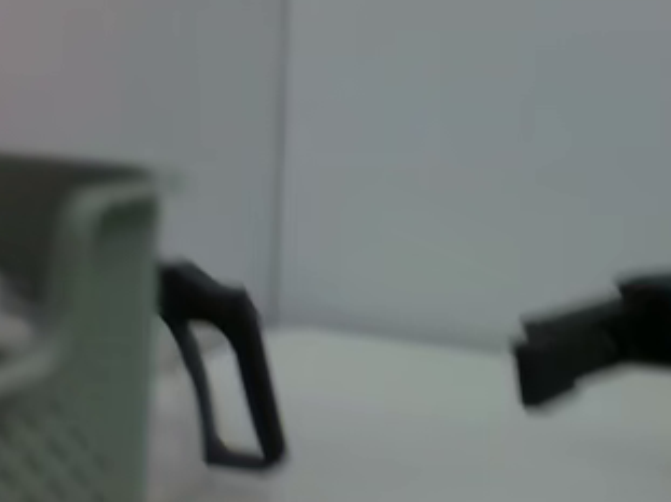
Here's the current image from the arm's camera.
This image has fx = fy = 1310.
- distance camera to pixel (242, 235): 957 mm
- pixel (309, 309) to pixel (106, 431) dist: 677 mm
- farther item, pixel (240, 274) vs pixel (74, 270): pixel (240, 274)
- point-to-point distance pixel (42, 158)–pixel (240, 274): 561 mm
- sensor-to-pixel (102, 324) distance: 325 mm
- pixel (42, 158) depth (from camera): 400 mm
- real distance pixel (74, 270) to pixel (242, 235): 655 mm
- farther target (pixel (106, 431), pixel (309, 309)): pixel (309, 309)
